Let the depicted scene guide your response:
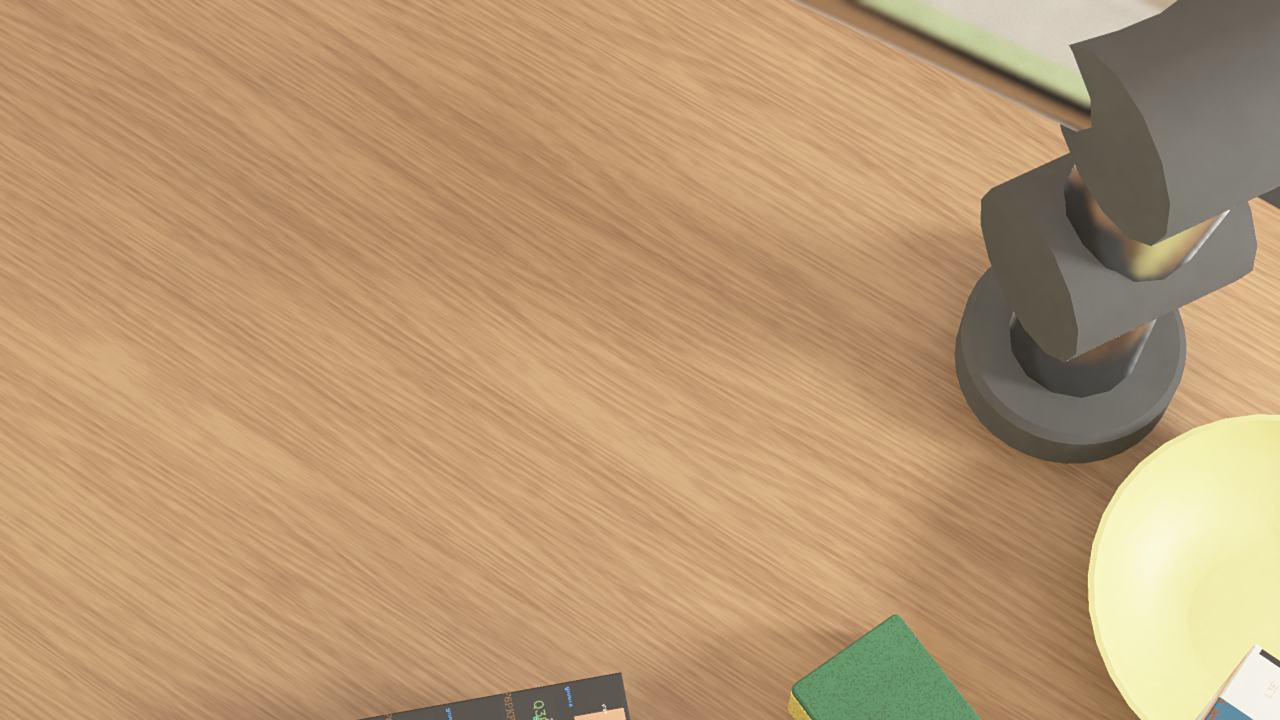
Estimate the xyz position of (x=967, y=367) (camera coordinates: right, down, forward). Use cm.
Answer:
(16.5, 0.4, 127.7)

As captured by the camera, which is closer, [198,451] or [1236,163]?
[1236,163]

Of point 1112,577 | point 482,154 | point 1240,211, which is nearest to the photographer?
point 1240,211

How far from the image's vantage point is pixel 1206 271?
45.13 inches

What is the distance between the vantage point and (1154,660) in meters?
1.24

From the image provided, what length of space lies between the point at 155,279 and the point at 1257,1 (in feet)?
1.99

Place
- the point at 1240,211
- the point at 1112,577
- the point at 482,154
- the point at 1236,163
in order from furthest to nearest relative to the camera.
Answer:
the point at 482,154
the point at 1112,577
the point at 1240,211
the point at 1236,163

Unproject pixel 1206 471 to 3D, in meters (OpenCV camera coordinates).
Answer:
(0.282, 0.056, 1.265)

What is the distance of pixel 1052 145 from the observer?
1362 mm

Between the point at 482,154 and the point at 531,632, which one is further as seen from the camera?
the point at 482,154

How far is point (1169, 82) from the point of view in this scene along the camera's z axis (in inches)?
38.35

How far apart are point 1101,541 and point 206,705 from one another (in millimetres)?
443

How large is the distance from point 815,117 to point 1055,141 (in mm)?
129

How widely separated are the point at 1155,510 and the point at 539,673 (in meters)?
0.32

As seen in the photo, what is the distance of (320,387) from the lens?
1.30 metres

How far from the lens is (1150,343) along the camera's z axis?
4.196 feet

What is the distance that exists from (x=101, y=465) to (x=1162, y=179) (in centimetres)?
58.1

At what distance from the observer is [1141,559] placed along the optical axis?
1256 mm

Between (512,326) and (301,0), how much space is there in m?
0.23

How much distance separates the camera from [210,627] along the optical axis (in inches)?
49.40

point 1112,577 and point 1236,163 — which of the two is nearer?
point 1236,163

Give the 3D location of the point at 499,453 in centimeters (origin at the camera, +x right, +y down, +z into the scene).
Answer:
(-7.2, 4.8, 129.2)

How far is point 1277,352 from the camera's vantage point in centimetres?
131.6
